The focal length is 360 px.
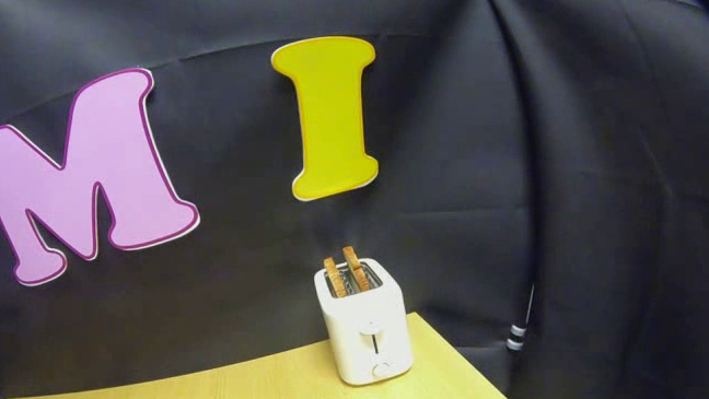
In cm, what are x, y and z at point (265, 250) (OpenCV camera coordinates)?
(-14.7, 9.5, 55.9)

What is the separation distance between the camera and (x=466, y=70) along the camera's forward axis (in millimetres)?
584

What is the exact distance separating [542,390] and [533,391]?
0.99 inches

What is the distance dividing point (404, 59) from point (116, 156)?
1.579 ft

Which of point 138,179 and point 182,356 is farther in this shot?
point 182,356

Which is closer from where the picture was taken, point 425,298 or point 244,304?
point 244,304

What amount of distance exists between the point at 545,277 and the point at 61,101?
2.853 feet

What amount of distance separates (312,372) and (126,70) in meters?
0.637

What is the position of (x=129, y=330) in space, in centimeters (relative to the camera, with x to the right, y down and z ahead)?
(-40.1, 25.7, 49.2)

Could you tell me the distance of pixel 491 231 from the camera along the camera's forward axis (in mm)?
624

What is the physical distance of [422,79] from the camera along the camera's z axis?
0.570 meters

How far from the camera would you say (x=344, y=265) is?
615 mm

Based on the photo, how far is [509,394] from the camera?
60.7 cm

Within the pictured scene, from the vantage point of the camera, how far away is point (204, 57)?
439mm

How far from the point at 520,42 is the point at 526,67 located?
0.062 metres

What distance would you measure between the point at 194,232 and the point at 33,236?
0.278 meters

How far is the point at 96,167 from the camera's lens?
1.328ft

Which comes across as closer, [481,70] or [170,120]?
[170,120]

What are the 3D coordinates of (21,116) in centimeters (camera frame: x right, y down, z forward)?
(-47.8, -18.4, 33.7)

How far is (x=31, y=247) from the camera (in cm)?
37.6

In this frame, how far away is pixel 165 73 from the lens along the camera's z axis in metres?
0.422
